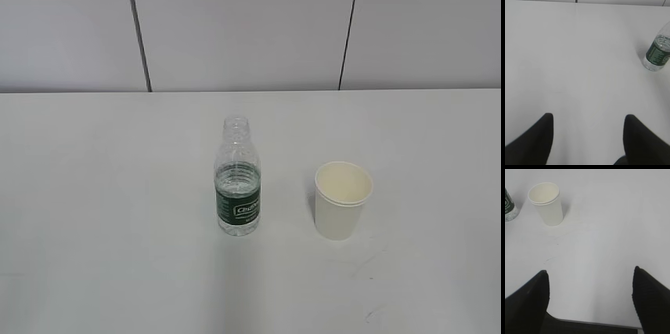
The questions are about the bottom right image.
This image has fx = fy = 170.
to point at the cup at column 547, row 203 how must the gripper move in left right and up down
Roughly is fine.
Move 3 inches left and 0 inches up to align with the cup at column 547, row 203.
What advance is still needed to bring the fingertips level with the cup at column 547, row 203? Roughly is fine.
Roughly 11 inches.
